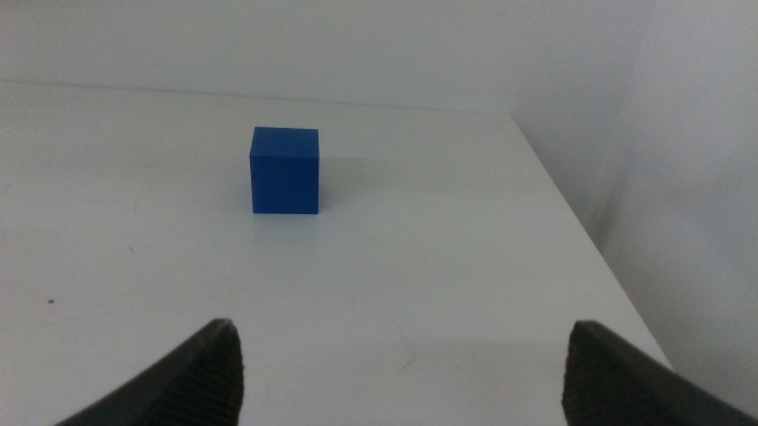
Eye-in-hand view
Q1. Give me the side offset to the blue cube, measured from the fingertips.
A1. 79 millimetres to the left

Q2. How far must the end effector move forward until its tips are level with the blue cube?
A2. 310 millimetres

